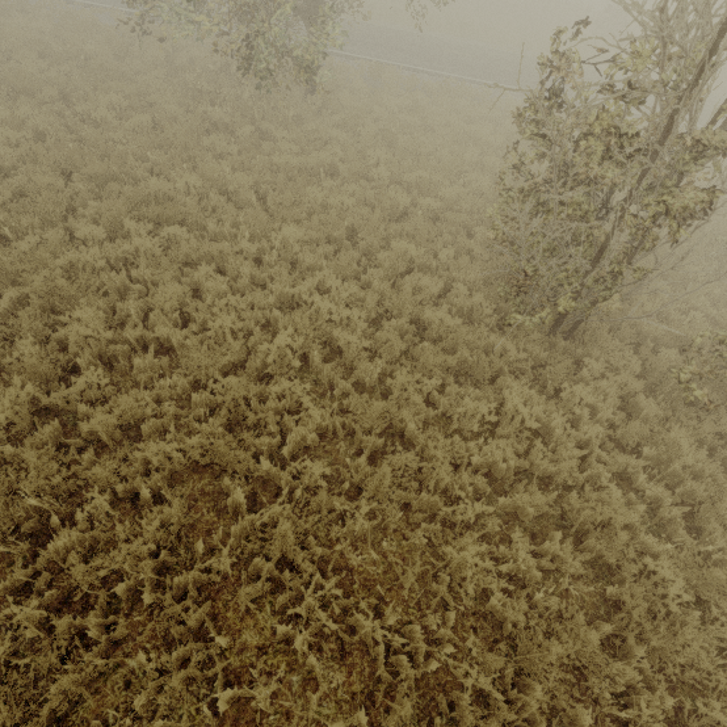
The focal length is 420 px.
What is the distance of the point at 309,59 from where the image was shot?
9731mm

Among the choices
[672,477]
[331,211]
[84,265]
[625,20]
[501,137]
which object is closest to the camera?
[672,477]

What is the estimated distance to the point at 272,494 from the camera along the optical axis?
16.6ft

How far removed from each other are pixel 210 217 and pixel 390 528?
648 centimetres

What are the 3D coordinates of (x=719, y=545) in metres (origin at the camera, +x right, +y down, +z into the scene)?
(4.31, 2.18, 5.20)

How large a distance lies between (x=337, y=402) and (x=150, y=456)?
231 cm

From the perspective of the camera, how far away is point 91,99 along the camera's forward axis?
10.1 metres

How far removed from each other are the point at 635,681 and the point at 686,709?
538mm

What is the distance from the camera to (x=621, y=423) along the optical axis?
20.3 ft

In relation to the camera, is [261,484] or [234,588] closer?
[234,588]

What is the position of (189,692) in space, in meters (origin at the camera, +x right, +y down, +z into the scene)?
(-1.53, 2.89, 3.84)

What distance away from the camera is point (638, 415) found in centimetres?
659

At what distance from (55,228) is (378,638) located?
26.2 feet

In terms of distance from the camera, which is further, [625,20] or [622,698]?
[625,20]

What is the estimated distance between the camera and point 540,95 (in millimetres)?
6437

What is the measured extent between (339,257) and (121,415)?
4.49 m

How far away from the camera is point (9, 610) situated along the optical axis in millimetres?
3599

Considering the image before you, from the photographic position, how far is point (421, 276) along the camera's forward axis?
750cm

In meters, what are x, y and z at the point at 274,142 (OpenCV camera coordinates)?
(-2.45, -6.14, 11.34)

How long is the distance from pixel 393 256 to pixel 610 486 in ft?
16.0

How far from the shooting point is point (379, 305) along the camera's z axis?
24.5 feet

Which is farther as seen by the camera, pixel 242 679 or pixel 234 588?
pixel 234 588

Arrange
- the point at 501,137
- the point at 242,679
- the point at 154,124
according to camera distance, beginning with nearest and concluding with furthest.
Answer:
the point at 242,679, the point at 154,124, the point at 501,137
